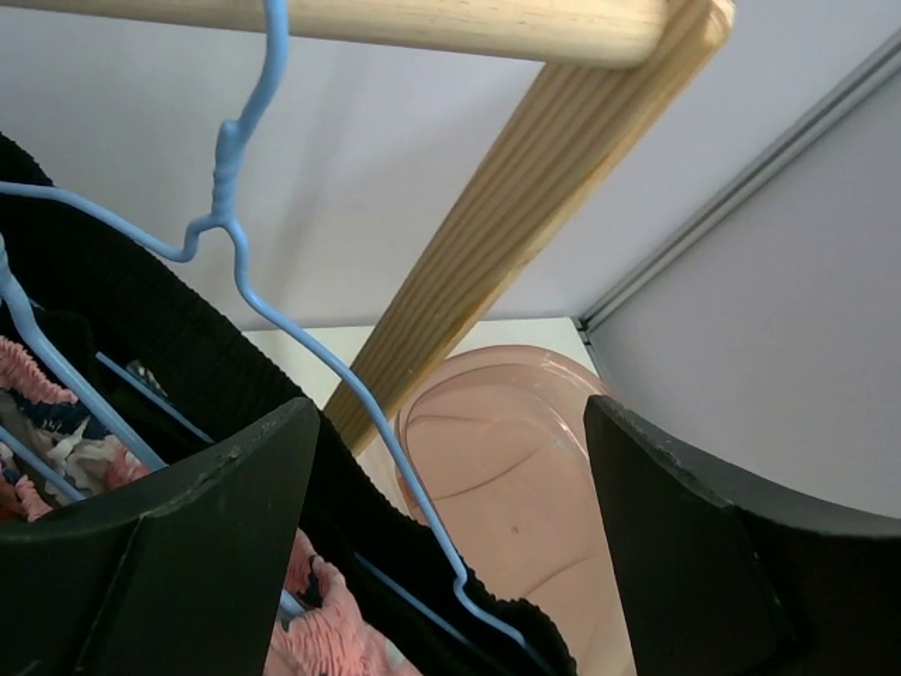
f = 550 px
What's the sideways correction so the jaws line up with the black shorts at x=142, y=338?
Should be 13.2 centimeters to the left.

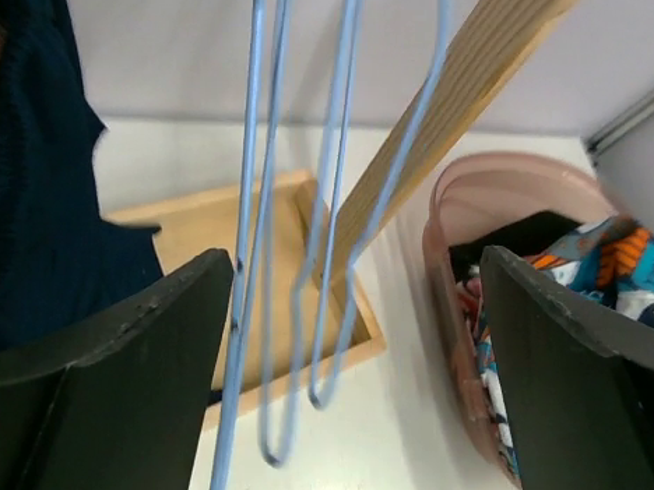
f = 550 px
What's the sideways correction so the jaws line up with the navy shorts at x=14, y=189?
Should be 15.6 centimeters to the left.

